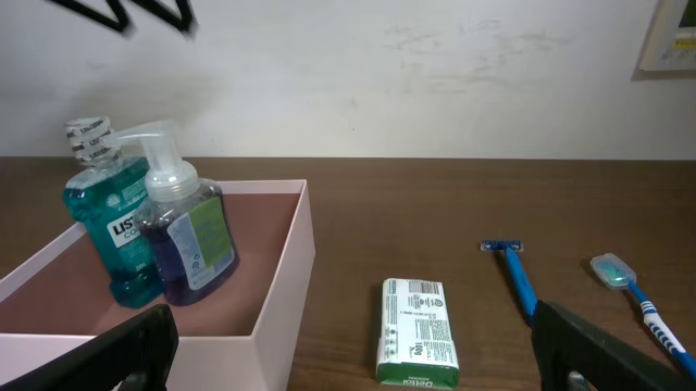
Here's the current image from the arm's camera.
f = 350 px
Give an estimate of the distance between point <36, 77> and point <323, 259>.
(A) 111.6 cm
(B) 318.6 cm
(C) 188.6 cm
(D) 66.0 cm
D
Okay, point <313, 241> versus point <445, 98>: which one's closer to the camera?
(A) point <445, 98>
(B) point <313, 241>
B
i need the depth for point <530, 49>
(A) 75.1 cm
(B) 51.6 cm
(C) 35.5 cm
B
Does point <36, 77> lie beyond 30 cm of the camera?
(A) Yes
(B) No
A
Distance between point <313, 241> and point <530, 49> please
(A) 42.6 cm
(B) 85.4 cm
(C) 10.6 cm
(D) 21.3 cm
A
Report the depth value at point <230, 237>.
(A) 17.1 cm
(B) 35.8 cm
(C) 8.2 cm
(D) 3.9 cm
B
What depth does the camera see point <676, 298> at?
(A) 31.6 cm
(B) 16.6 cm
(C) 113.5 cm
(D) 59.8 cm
A
